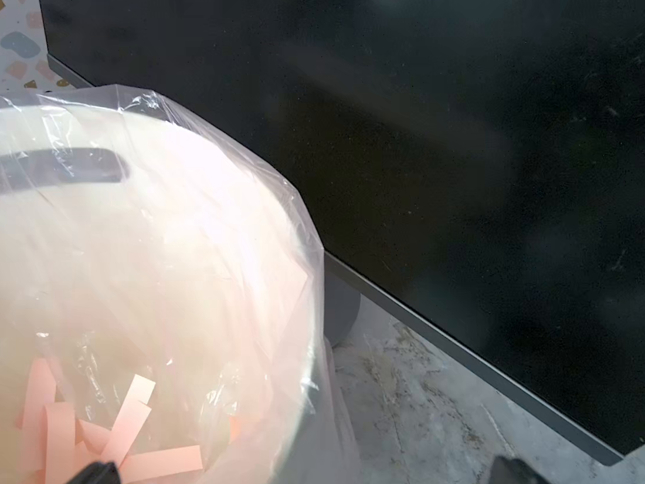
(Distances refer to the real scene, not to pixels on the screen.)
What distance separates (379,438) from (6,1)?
804mm

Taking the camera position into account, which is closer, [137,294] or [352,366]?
[137,294]

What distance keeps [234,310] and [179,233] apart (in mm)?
75

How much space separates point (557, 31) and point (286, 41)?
6.18 inches

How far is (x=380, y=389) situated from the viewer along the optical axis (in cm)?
46.8

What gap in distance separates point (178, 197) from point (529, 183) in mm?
221

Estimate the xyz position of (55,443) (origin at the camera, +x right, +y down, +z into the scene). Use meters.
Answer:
(-0.199, 0.139, 0.280)

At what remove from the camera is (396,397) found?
1.529ft

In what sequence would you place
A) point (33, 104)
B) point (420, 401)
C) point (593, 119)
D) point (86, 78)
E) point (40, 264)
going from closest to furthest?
point (593, 119)
point (33, 104)
point (40, 264)
point (86, 78)
point (420, 401)

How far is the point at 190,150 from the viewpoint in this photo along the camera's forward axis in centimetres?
24.6

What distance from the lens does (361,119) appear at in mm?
260

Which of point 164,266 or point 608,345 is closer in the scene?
point 608,345

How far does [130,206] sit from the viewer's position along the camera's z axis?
10.86 inches

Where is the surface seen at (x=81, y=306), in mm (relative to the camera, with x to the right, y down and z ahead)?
(-186, 47, 295)

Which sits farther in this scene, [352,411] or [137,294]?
[352,411]

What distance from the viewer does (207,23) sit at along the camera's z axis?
0.29m

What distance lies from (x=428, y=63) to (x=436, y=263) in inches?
4.72

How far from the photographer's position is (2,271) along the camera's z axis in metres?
0.26

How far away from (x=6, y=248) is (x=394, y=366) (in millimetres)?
407

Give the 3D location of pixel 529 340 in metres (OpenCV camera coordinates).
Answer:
(0.135, 0.061, 0.261)

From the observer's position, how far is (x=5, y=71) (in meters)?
0.64

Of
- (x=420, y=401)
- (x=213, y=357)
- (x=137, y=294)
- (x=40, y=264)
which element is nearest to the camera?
(x=40, y=264)

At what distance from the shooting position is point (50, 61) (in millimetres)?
421
